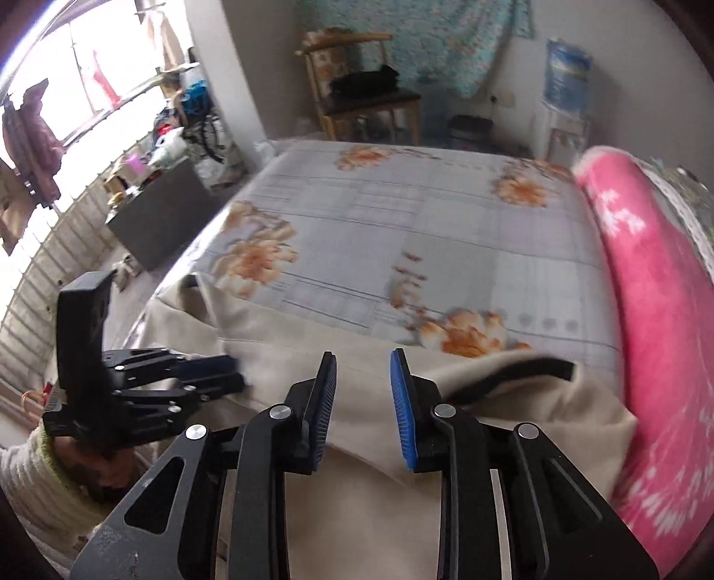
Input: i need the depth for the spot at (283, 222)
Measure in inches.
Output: around 13.2 inches
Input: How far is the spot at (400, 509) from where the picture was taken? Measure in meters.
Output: around 0.130 meters
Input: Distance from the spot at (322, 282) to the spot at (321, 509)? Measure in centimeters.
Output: around 19.8 centimeters
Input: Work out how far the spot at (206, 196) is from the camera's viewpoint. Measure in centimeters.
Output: around 116.3 centimeters
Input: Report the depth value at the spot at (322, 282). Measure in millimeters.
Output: around 265 millimeters
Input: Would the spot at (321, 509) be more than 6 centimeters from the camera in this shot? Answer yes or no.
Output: yes
